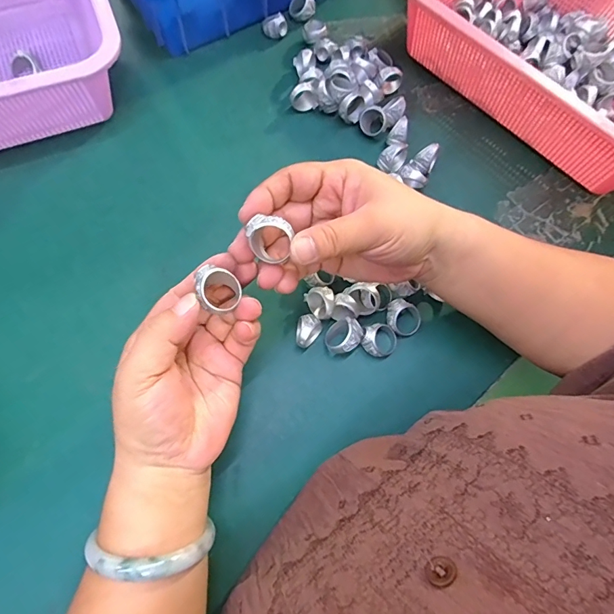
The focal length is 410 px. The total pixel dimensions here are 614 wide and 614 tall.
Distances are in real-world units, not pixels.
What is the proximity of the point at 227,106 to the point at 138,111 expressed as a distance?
8.7 cm

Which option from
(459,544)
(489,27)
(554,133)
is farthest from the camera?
(489,27)

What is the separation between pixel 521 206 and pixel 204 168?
293 mm

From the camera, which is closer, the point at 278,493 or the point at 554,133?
the point at 278,493

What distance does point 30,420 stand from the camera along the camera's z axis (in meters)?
0.299

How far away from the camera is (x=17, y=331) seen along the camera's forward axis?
0.321 metres

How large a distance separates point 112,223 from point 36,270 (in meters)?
0.072

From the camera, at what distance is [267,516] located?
291mm

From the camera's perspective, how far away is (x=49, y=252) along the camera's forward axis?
1.134 feet

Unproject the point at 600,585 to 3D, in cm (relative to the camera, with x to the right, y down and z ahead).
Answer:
(10.5, 10.0, 15.0)

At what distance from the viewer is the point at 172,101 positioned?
0.405m

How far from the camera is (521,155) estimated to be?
1.312ft

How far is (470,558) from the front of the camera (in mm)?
175

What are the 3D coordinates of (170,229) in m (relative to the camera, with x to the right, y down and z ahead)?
(-0.119, -0.067, 0.356)

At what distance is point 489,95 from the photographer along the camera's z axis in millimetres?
383

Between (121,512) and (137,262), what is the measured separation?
0.657ft

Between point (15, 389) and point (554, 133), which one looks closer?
point (15, 389)

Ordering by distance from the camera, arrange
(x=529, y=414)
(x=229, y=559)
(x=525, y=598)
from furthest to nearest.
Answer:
(x=229, y=559), (x=529, y=414), (x=525, y=598)

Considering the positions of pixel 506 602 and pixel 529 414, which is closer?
pixel 506 602

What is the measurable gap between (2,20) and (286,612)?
560mm

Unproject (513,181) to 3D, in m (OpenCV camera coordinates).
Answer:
(0.194, -0.118, 0.391)

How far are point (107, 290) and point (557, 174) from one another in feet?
1.378

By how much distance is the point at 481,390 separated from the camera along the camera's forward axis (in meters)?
0.334
